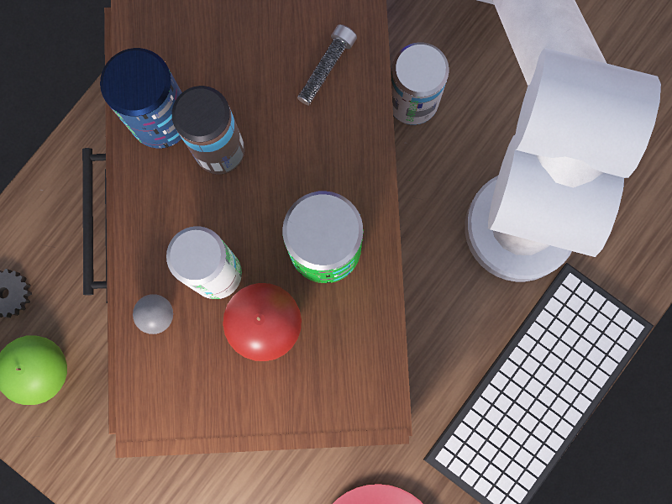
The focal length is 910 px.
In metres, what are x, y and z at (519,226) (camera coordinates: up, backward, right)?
(0.026, -0.923, 0.187)

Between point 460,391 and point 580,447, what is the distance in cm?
89.1

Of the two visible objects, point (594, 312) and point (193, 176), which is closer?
point (193, 176)

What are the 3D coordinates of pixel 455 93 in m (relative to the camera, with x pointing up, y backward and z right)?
(0.205, -1.173, 0.155)

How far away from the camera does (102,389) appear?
1.121 m

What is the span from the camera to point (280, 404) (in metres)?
0.913

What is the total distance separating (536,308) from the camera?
1.117 m

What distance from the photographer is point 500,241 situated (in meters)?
1.098

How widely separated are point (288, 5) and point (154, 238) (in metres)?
0.289

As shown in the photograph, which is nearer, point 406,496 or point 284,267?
point 284,267

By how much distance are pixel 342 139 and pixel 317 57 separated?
95 mm

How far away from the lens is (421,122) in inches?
45.50

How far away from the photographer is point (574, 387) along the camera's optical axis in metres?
1.102

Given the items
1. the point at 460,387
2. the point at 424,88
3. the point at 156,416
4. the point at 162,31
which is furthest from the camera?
the point at 460,387

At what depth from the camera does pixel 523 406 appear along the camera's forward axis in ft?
3.596

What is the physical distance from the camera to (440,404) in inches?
43.86

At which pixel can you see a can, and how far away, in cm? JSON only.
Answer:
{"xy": [203, 262], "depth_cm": 80.0}

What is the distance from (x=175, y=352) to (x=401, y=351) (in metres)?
0.229
